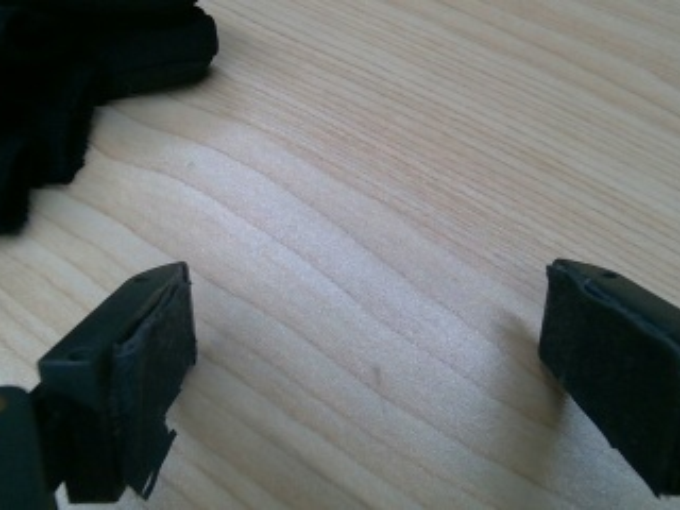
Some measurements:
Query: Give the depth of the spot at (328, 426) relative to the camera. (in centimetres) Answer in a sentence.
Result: The distance from the camera to the spot at (328, 426) is 9.5 centimetres.
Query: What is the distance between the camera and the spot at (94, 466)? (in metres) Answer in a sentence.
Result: In this image, the depth of the spot at (94, 466) is roughly 0.060 metres.
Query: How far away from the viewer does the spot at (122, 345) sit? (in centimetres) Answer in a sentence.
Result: The spot at (122, 345) is at a depth of 6.1 centimetres.
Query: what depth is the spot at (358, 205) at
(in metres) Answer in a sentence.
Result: Measured from the camera, the spot at (358, 205) is 0.122 metres away.
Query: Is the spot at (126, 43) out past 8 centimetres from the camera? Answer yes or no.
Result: Yes
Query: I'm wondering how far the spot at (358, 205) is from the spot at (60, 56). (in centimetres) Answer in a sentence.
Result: A string stretched from the spot at (60, 56) to the spot at (358, 205) would measure 9.0 centimetres.
